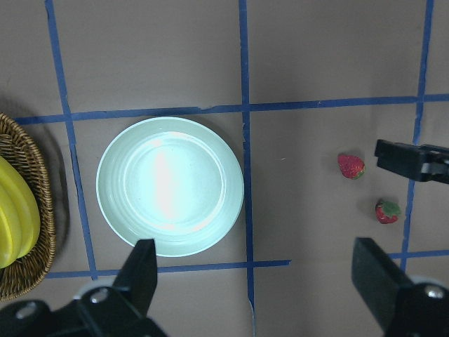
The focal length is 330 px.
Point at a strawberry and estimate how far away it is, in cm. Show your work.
Position in the image: (351, 165)
Opposite edges: (351, 155), (351, 178)
Size in pixels = 178 - 155 = 23 px
Physical size ≈ 3.2 cm
Depth = focal length × physical size / size in pixels = 330 × 3.2 / 23 = 45.9 cm
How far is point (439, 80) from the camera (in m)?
0.441
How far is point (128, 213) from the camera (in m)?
0.463
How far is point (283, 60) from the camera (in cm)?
42.8
